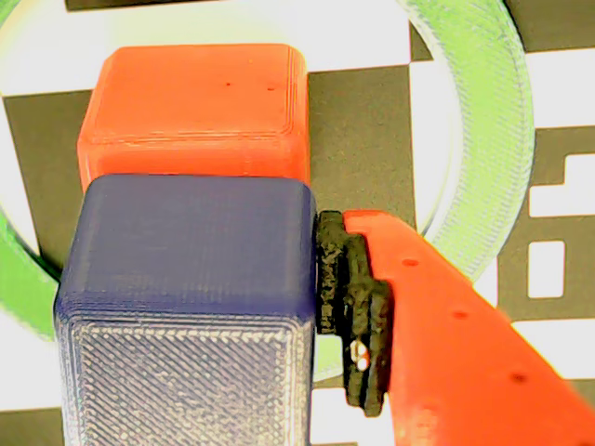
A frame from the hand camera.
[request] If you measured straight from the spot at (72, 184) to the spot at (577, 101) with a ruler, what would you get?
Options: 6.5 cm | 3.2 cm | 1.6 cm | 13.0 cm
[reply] 6.5 cm
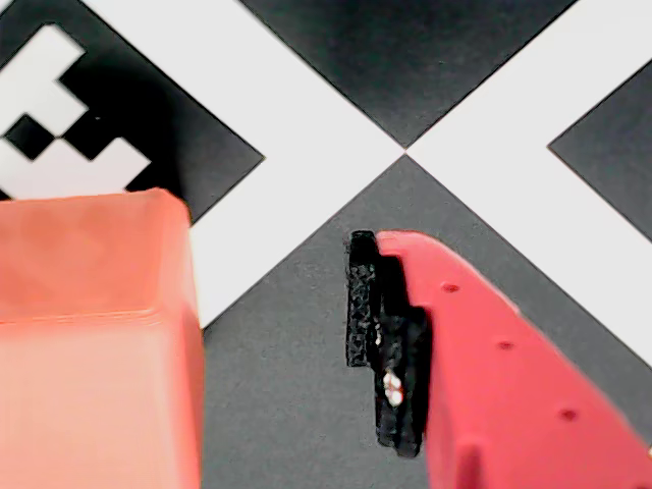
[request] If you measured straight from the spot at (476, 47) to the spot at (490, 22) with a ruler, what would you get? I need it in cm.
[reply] 0.4 cm
